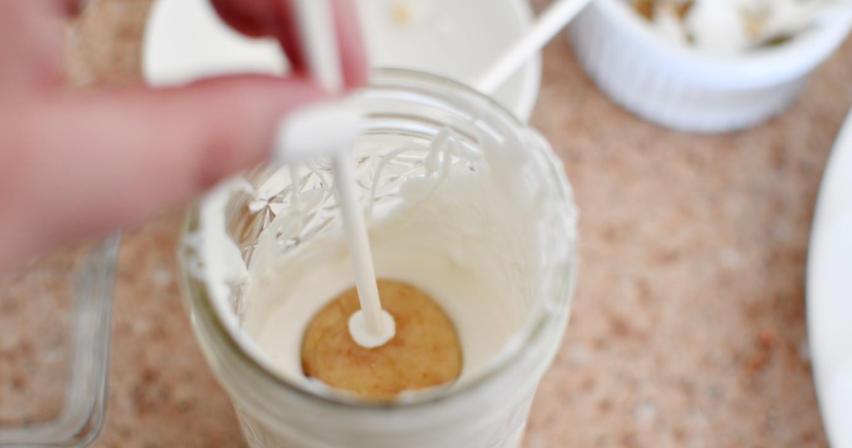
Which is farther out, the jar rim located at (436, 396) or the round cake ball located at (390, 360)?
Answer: The round cake ball.
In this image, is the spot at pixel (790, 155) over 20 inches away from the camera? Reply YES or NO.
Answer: NO.
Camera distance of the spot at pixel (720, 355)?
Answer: 15.6 inches.
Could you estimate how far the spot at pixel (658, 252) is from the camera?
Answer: 16.4 inches.
